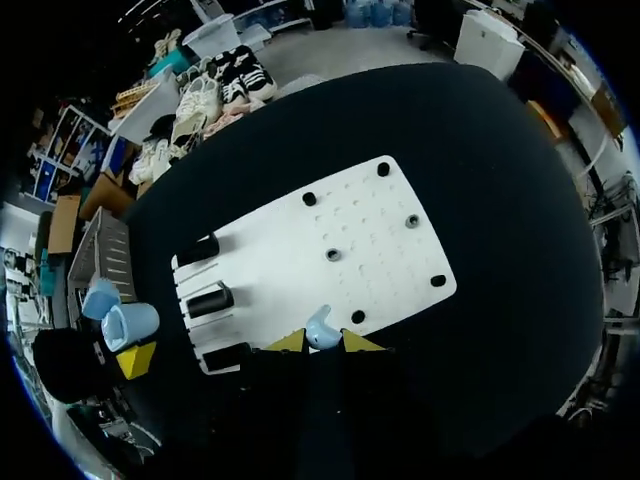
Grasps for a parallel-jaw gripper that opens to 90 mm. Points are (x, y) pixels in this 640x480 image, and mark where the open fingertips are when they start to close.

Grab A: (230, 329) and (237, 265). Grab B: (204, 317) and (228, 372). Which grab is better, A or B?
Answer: A

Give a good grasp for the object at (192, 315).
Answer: [[212, 284], [224, 321]]

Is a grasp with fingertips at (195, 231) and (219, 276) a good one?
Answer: Yes

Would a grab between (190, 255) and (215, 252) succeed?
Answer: No

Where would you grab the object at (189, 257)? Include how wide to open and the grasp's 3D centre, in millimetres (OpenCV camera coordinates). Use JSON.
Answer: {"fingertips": [[198, 239], [207, 269]], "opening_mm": 41, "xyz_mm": [-139, 4, 212]}

